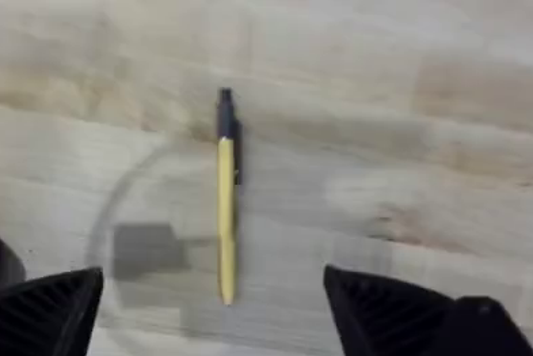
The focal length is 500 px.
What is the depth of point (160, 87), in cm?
33.3
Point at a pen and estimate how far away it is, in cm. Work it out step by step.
Position in the image: (227, 204)
Endpoints: (229, 89), (229, 303)
Size in the image = 303 - 89 = 214 px
Physical size ≈ 14.5 cm
Distance from the camera = focal length × physical size / size in the image = 500 × 14.5 / 214 = 33.9 cm
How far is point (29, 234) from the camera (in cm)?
33.8
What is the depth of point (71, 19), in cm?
32.6
